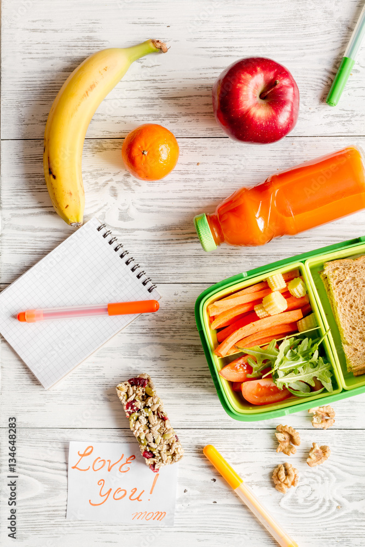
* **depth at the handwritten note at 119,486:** 52 centimeters.
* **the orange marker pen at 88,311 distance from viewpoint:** 50 centimeters.
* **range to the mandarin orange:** 46 centimeters.
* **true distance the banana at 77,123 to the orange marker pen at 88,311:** 18 centimeters.
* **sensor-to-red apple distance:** 45 centimeters.
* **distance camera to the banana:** 49 centimeters.
